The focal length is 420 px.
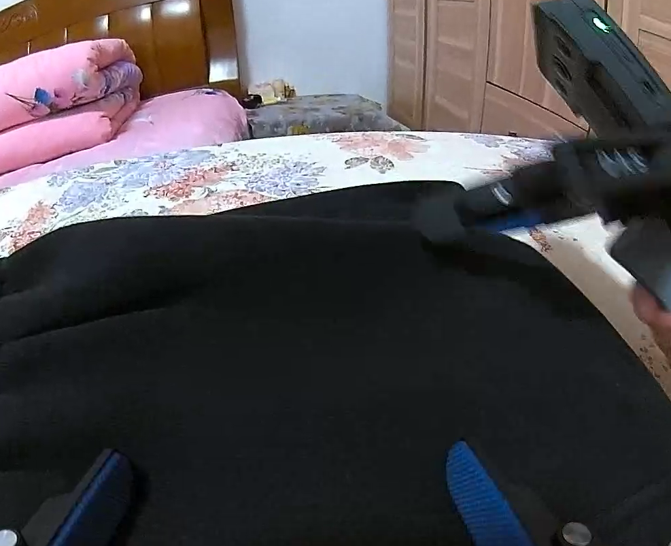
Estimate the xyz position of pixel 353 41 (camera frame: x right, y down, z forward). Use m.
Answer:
(0.101, -0.988, 1.590)

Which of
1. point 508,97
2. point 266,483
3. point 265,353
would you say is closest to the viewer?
point 266,483

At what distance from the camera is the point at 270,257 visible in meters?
0.162

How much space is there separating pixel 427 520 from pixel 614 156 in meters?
0.136

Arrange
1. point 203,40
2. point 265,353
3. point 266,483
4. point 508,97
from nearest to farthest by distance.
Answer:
point 266,483 → point 265,353 → point 508,97 → point 203,40

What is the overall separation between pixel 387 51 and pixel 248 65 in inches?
22.83

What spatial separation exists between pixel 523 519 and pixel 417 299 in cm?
10.3

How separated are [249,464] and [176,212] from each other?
0.294m

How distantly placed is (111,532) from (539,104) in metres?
0.971

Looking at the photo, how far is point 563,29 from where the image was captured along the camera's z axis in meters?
0.148

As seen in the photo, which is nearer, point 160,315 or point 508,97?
point 160,315

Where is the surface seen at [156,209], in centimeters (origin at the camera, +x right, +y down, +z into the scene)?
(-16.2, -6.3, 35.7)

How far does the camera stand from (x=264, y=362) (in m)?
0.132

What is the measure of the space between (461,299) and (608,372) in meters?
0.071

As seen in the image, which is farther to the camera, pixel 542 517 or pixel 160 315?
pixel 160 315

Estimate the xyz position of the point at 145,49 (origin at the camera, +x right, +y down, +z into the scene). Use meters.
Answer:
(-0.660, -0.861, 1.286)

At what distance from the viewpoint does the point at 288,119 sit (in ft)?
4.473

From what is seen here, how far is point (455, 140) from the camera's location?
1.729 feet

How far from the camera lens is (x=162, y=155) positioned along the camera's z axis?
490mm

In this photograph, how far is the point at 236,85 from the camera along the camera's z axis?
1.472 metres

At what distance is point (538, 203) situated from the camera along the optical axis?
0.460ft

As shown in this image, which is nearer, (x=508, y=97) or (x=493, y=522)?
(x=493, y=522)

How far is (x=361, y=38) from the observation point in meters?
1.584
